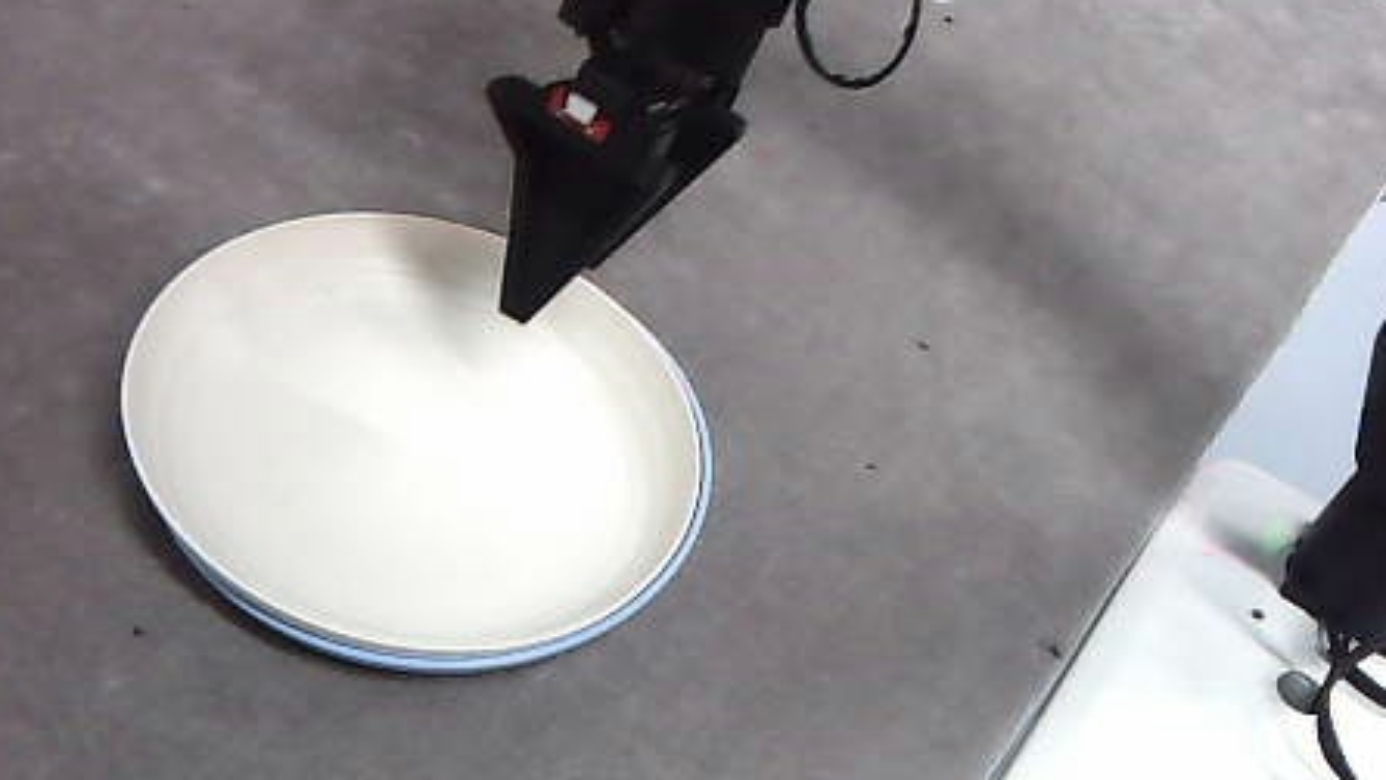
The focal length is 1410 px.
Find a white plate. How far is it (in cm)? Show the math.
Position in the image: (417, 480)
Endpoints: (146, 312), (668, 573)
Size in pixels = sqrt((668 - 146)**2 + (573 - 312)**2) = 584 px
Actual size ~ 21.3 cm
Distance = focal length * actual size / size in pixels = 1410 * 21.3 / 584 = 51.4 cm
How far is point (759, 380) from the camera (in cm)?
60.7
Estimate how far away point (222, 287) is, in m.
0.537
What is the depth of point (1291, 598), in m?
0.588
